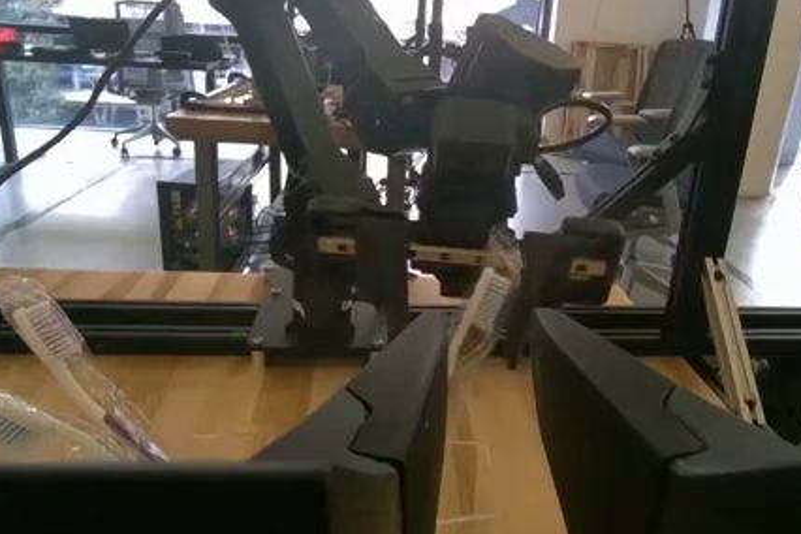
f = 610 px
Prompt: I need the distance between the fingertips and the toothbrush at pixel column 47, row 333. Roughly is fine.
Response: 26 cm

